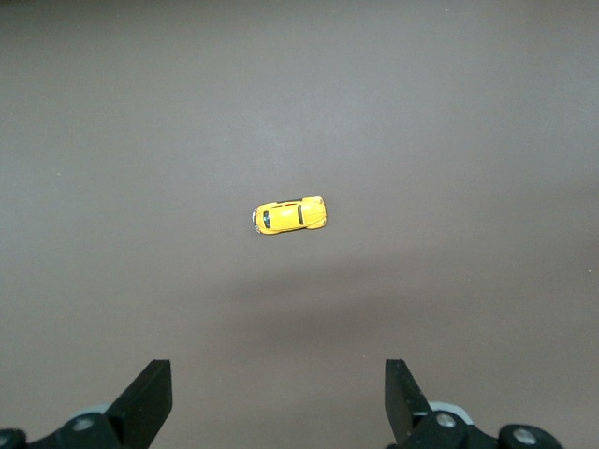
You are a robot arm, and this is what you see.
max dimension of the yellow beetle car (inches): 4.3
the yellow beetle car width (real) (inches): 1.8
